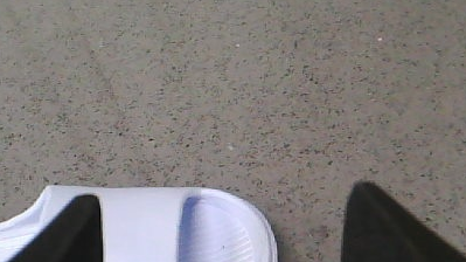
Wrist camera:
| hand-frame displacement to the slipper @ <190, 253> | left 0.7in, down 5.2in, forward 6.4in |
